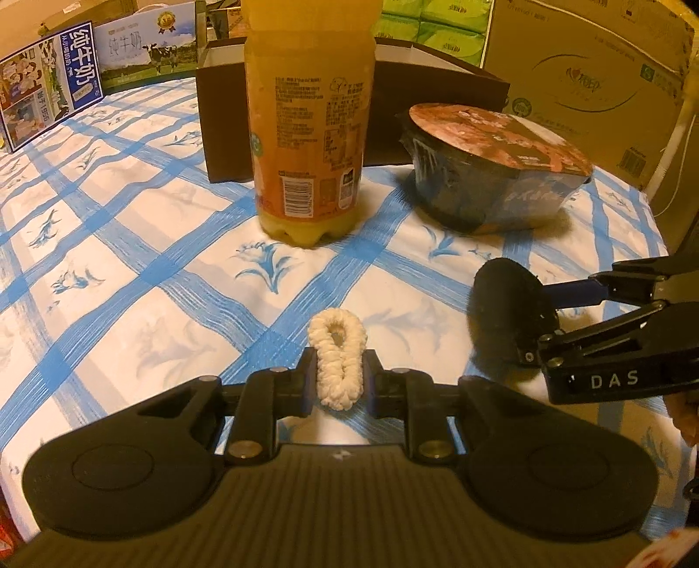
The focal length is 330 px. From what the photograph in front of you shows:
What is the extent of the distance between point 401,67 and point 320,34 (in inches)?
5.93

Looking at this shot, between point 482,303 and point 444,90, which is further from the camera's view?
point 444,90

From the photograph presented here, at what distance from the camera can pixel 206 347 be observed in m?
0.184

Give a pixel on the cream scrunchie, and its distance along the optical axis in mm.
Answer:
(336,362), 152 mm

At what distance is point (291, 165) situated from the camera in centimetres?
20.3

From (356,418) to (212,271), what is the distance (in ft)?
0.470

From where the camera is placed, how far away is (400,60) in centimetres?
46.9

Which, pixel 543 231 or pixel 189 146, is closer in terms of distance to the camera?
pixel 543 231

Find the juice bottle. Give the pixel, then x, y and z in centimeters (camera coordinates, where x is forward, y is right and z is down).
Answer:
(308,130), at (18.4, -2.0, -8.9)

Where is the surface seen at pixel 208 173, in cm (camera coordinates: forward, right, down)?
(29.1, -13.1, -10.1)

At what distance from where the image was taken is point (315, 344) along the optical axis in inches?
6.27

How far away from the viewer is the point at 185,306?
0.201 metres

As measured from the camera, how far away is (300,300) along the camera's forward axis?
21.5cm

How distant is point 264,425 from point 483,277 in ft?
0.592

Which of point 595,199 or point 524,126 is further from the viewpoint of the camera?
point 595,199

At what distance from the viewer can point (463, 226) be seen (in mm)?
271

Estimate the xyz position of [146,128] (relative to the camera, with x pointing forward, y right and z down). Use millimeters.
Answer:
(399, -301, -228)

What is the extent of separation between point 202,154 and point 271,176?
185 millimetres

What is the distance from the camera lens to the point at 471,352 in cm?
19.7

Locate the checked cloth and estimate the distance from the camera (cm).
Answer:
(130, 261), 22.1 cm
